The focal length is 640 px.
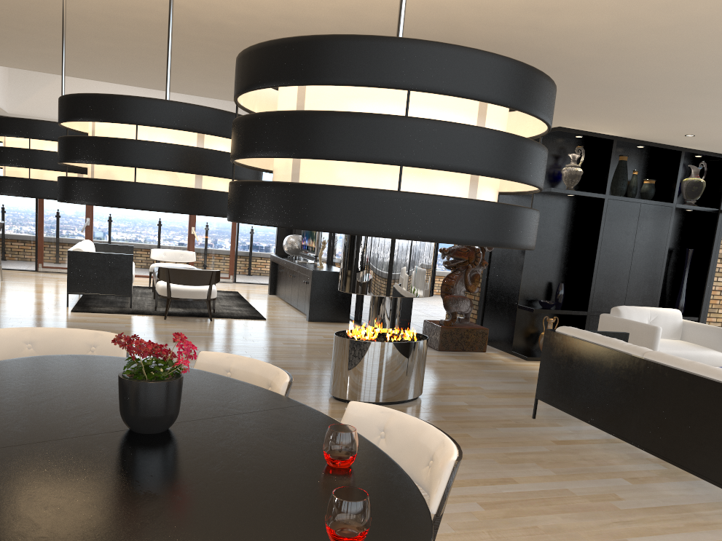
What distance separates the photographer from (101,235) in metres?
14.2

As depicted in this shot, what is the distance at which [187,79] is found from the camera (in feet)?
22.6

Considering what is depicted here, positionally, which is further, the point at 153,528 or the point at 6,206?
the point at 6,206

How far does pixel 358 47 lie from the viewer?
0.88 meters

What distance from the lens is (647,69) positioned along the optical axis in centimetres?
485

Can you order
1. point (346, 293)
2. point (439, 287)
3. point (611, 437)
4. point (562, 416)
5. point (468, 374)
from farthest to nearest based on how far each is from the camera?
point (346, 293) > point (439, 287) > point (468, 374) > point (562, 416) > point (611, 437)

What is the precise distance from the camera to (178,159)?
1.57 m

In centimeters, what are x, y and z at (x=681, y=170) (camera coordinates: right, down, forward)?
(398, -123, 813)

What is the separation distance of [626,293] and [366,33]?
5.11 metres

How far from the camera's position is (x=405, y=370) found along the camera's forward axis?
5213 millimetres

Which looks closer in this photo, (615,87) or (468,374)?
(615,87)

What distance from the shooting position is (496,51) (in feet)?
15.6

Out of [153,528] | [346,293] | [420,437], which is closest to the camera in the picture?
[153,528]

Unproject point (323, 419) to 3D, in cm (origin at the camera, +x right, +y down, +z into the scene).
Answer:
(-13, 51, 214)

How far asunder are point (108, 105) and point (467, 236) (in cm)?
103

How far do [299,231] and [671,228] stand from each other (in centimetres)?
723

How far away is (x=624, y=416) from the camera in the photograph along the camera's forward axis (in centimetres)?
422

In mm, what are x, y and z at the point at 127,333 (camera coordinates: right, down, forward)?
(-2589, 705, 7120)

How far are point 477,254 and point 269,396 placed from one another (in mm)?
5952

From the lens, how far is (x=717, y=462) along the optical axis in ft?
11.5

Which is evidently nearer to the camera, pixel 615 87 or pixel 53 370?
pixel 53 370

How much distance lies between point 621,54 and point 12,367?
4.18m

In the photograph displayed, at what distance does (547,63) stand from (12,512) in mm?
4684
